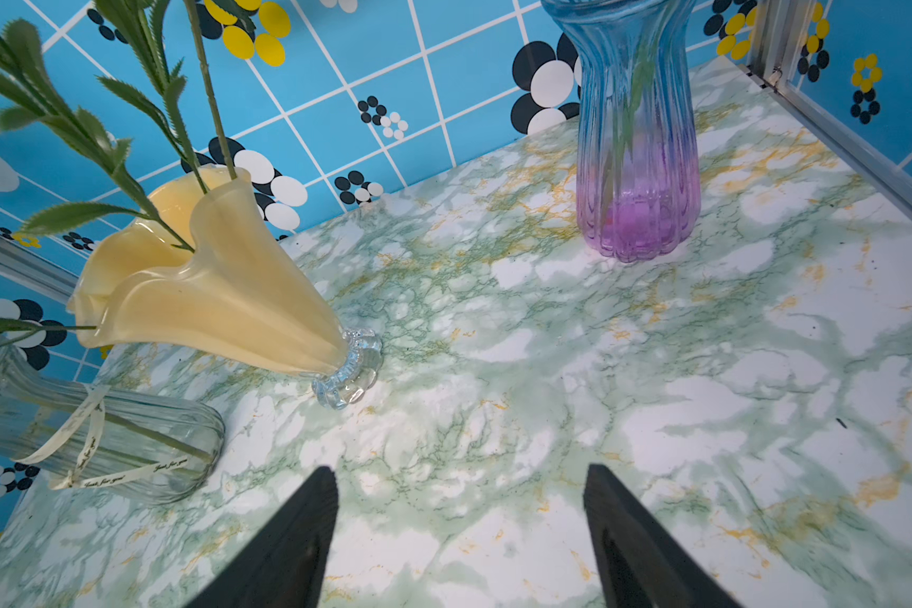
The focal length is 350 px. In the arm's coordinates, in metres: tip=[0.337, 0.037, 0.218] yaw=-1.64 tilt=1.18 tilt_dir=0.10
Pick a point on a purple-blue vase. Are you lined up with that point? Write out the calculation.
Purple-blue vase: pixel (623, 16)
Spot straight below the gripper: (565, 553)
Gap right in the image ~ 0.104 m
Gap up in the image ~ 0.221 m
Image right, in the arm's axes = (cos(yaw), sin(yaw)) = (cos(-1.64), sin(-1.64)) = (-0.069, -0.998)
Image up, in the arm's axes = (-sin(yaw), cos(yaw)) = (0.998, -0.069)
Move = gap right * image right + gap up * image up = 0.104 * (-0.069, -0.998) + 0.221 * (0.998, -0.069) = (0.213, -0.119) m
New position = tip + move = (0.337, 0.037) + (0.213, -0.119) = (0.550, -0.082) m
Length of the move = sqrt(0.213**2 + (-0.119)**2) = 0.244 m
Lined up (within 0.02 m)? 0.244 >= 0.02, so no
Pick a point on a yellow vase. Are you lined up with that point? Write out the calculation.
Yellow vase: pixel (228, 300)
Spot straight below the gripper: (565, 553)
Gap right in the image ~ -0.180 m
Gap up in the image ~ 0.125 m
Image right, in the arm's axes = (cos(yaw), sin(yaw)) = (cos(-1.64), sin(-1.64)) = (-0.069, -0.998)
Image up, in the arm's axes = (-sin(yaw), cos(yaw)) = (0.998, -0.069)
Move = gap right * image right + gap up * image up = -0.180 * (-0.069, -0.998) + 0.125 * (0.998, -0.069) = (0.137, 0.171) m
New position = tip + move = (0.337, 0.037) + (0.137, 0.171) = (0.474, 0.208) m
Length of the move = sqrt(0.137**2 + 0.171**2) = 0.219 m
Lined up (within 0.02 m)? 0.219 >= 0.02, so no
